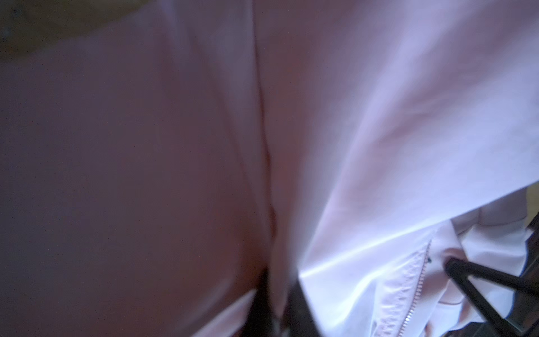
Give the distance from the end effector fingertips to the zipper. Answer in cm.
13.5 centimetres.
